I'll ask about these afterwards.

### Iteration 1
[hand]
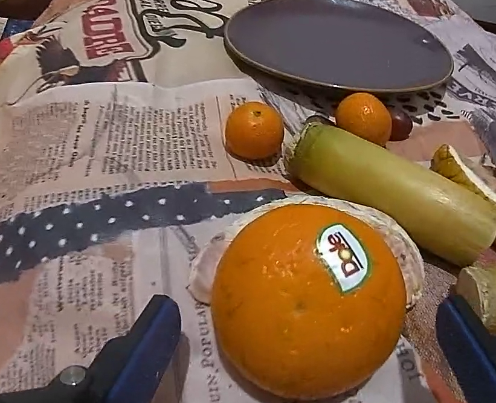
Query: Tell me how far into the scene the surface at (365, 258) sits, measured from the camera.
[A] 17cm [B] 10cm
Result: B

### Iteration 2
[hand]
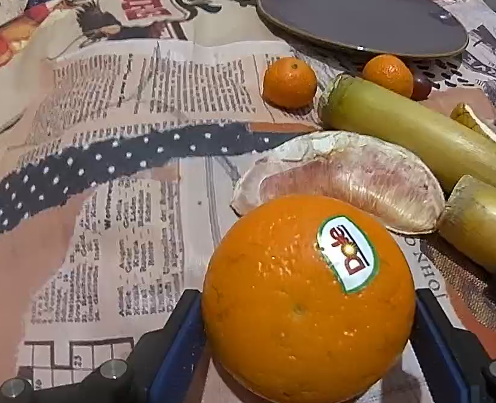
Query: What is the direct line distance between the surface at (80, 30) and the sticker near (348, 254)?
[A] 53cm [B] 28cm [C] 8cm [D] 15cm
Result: B
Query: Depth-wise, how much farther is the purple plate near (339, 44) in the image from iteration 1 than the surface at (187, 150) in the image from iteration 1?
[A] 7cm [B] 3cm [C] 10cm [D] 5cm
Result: C
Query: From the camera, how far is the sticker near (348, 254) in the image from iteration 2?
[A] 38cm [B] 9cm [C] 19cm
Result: B

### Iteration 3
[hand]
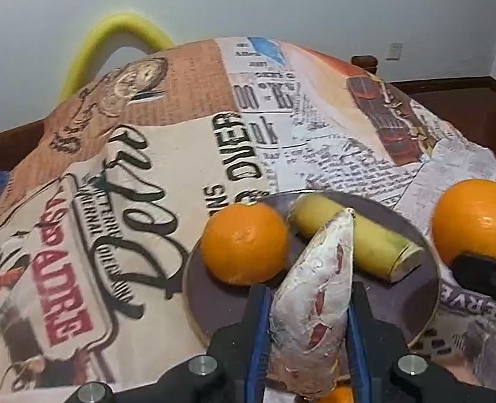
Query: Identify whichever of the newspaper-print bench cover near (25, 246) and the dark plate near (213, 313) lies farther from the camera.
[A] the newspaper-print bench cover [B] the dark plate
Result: A
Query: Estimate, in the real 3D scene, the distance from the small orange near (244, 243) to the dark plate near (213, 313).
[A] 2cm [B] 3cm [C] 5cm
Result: C
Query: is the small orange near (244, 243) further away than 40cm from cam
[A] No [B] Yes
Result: A
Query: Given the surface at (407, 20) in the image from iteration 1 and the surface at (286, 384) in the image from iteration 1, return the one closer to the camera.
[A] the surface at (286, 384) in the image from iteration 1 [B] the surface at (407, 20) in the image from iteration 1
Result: A
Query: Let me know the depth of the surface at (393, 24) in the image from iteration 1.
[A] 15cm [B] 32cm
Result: B

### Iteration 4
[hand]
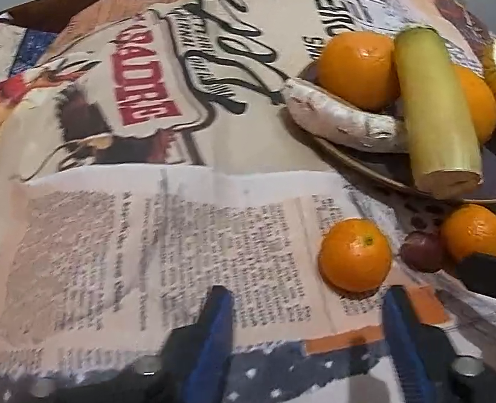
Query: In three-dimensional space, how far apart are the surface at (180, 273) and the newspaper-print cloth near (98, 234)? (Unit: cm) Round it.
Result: 4cm
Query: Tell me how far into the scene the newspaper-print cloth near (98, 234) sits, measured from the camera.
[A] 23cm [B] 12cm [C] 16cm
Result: C
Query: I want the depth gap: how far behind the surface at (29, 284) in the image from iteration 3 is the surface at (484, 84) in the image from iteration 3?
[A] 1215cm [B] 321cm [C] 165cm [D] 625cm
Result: C
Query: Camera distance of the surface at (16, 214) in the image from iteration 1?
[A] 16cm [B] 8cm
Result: A
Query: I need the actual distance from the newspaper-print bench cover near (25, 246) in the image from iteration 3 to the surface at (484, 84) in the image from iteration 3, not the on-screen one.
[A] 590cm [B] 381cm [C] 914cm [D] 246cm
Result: D
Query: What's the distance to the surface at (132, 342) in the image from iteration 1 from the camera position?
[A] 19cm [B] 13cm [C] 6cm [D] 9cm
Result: D
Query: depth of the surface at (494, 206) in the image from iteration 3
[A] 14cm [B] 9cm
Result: A
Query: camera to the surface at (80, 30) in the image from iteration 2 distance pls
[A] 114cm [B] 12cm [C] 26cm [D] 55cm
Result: C
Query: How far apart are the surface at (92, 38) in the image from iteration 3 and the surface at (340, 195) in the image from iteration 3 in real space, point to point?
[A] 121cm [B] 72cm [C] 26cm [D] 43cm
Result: A
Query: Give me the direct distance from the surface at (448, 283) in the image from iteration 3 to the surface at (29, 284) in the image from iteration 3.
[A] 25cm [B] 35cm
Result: B
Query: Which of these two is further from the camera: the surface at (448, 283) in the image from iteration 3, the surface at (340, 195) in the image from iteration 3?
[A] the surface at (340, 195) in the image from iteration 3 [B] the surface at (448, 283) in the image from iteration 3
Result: A
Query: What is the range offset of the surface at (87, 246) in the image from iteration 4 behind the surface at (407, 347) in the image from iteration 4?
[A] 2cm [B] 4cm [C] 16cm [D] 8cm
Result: D
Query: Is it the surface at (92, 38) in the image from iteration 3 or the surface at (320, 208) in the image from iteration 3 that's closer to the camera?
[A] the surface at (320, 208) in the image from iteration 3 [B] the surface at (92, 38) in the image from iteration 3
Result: A
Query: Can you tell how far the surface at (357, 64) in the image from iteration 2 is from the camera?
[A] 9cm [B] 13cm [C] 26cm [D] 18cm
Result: C
